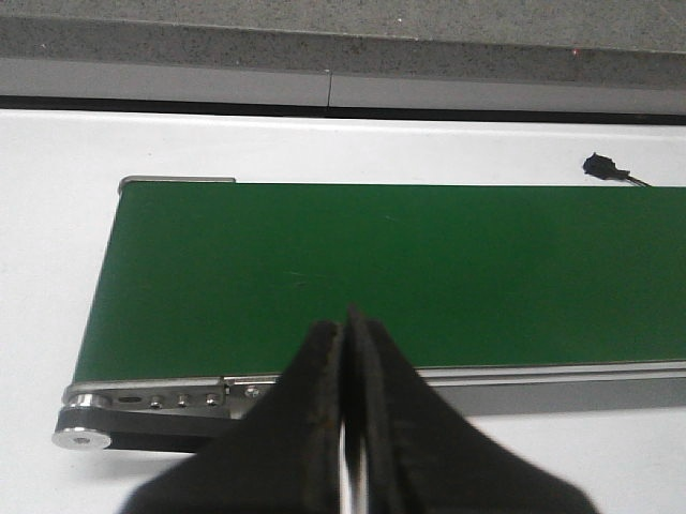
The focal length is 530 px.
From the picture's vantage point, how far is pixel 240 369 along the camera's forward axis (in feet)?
0.950

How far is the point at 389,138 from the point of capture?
0.544 metres

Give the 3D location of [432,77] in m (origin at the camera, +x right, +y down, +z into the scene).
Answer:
(0.089, -0.158, 0.529)

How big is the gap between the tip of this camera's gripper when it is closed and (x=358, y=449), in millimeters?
21

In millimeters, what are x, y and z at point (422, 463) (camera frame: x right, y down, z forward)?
(9, 26, 61)

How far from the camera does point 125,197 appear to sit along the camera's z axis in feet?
1.184

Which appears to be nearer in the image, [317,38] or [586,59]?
[317,38]

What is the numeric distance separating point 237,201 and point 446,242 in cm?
14.9

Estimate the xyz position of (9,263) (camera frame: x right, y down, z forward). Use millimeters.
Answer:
(-246, 21, 393)

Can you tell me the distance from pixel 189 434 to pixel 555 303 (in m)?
0.235

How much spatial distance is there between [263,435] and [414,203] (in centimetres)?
33.0

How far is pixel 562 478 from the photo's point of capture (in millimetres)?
338

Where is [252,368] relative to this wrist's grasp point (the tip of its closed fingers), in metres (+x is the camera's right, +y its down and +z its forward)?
(-0.050, 0.040, 0.174)

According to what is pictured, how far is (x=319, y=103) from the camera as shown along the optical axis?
1.803 ft

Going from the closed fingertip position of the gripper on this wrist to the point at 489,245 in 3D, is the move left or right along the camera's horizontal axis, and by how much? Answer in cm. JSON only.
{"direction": "right", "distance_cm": 10.2}

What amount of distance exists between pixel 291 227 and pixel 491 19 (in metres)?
0.323

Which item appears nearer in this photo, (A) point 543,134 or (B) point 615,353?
(B) point 615,353

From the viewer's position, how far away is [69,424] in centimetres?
26.0

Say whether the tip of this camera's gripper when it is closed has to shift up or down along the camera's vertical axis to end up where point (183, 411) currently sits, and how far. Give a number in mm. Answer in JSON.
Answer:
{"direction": "down", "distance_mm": 62}

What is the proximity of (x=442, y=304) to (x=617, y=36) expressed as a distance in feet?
1.243

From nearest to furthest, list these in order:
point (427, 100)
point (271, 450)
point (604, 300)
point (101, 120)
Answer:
1. point (271, 450)
2. point (604, 300)
3. point (101, 120)
4. point (427, 100)

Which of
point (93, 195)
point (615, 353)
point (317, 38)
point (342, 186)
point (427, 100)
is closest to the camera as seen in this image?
point (615, 353)

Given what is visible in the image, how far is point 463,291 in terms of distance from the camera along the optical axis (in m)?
0.341

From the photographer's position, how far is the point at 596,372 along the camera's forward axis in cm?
32.1

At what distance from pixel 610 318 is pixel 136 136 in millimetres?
427

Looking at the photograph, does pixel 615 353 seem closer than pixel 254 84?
Yes

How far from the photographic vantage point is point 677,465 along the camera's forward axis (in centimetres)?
35.3
